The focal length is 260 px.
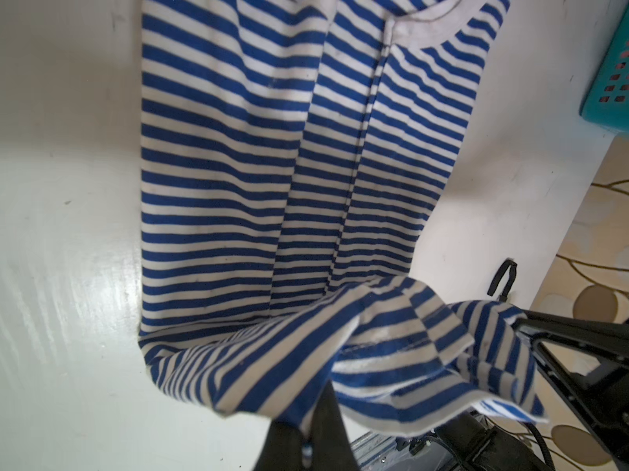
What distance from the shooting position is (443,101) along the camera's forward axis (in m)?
0.20

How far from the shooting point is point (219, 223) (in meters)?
0.14

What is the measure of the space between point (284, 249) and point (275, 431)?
11.7cm

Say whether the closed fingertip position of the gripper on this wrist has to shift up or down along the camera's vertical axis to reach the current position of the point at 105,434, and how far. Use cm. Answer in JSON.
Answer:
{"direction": "down", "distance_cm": 6.7}

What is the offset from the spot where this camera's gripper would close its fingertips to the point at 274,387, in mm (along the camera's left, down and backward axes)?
(8, -9, 17)

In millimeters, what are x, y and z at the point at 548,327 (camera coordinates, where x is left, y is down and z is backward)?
(-157, 58, -182)

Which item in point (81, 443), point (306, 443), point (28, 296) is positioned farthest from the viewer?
point (81, 443)

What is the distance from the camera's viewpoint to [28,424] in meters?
0.14

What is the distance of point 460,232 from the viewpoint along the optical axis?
0.30 m

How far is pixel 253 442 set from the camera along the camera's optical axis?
9.60 inches

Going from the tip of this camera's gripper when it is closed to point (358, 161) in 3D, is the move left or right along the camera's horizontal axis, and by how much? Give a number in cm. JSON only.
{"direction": "right", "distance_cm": 3.3}

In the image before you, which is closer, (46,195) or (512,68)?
(46,195)

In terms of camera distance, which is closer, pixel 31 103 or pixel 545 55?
pixel 31 103

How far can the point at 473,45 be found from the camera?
0.19 m

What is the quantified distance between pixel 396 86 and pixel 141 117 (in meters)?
0.15

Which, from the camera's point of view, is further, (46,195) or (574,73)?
(574,73)

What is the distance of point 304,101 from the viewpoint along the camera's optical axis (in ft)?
0.46

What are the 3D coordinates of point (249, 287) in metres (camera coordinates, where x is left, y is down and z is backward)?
(0.042, 0.031, -0.168)

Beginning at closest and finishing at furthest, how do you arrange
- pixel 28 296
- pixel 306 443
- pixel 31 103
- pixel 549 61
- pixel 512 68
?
pixel 306 443 → pixel 31 103 → pixel 28 296 → pixel 512 68 → pixel 549 61

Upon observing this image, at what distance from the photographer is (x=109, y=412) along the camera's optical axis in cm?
15.7

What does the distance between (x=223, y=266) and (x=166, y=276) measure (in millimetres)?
30

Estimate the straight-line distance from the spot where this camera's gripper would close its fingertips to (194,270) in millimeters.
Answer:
88

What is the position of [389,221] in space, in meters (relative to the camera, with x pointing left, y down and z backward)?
(-0.062, -0.011, -0.221)

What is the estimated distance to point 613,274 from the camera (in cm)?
50.2

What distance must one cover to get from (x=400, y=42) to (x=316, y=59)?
66 mm

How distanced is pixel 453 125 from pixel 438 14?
76 mm

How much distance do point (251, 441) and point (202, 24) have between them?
293 millimetres
